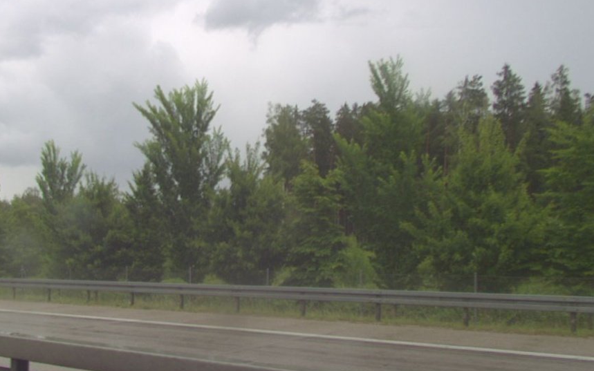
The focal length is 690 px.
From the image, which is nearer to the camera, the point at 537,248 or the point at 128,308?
the point at 537,248

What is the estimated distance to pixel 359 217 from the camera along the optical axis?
20.5m

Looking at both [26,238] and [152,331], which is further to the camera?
[26,238]

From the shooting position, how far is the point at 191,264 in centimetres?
2373

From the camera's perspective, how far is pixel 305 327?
15.3 m

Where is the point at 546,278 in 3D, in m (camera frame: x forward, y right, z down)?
(18.21, 5.97, 2.24)

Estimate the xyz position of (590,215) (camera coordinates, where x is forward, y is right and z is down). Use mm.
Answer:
(17681, 6674, 743)

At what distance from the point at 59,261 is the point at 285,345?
17.9 m

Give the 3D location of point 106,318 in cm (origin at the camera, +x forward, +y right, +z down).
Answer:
(1665, -476, 324)

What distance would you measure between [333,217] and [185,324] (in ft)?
24.0

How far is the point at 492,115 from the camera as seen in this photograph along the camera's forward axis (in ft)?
62.4

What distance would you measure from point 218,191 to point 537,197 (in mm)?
9444

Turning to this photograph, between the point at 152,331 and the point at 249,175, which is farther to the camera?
the point at 249,175

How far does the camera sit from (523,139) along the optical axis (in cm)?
1926

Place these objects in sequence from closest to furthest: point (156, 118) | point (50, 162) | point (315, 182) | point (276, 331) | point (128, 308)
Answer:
point (276, 331) → point (128, 308) → point (315, 182) → point (156, 118) → point (50, 162)

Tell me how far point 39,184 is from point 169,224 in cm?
698

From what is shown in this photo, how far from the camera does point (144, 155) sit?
2325 centimetres

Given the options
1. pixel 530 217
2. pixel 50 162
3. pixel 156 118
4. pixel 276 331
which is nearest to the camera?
pixel 276 331

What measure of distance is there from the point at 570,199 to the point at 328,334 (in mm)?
7837

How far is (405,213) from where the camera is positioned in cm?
1960

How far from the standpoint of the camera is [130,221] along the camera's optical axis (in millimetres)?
26625

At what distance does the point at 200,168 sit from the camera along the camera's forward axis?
23681mm

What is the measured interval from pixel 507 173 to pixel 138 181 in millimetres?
13064
